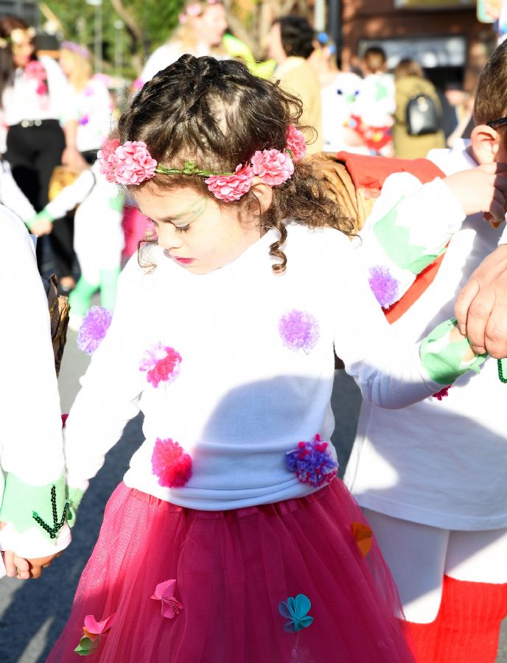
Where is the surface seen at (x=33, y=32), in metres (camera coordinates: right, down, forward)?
(-2.07, -2.81, 8.52)

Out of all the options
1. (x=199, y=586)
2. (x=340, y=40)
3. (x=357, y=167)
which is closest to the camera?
(x=199, y=586)

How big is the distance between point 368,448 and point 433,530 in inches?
10.3

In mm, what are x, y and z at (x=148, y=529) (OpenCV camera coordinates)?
(-224, 422, 1934)

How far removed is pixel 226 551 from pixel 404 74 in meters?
9.77

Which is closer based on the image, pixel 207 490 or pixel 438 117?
pixel 207 490

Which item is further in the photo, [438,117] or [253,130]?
[438,117]

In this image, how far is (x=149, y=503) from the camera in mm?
1969

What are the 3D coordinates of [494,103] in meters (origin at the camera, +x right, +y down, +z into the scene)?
(0.57, -0.54, 2.15)

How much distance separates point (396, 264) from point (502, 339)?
53cm

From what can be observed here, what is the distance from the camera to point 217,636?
180cm

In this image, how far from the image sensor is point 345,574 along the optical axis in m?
1.93

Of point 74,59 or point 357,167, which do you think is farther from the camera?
point 74,59

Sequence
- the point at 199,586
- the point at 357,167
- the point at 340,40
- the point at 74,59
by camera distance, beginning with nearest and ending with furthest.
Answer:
the point at 199,586
the point at 357,167
the point at 74,59
the point at 340,40

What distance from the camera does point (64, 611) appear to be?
10.8 ft

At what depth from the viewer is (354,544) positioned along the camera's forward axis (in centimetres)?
199

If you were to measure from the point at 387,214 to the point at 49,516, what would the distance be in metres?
1.03

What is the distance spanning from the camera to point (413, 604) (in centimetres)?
233

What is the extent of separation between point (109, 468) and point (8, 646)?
155cm

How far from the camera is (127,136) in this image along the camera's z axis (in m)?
1.96

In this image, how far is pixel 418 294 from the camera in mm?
2221

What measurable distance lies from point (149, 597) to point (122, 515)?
8.8 inches

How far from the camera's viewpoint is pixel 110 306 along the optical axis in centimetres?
664
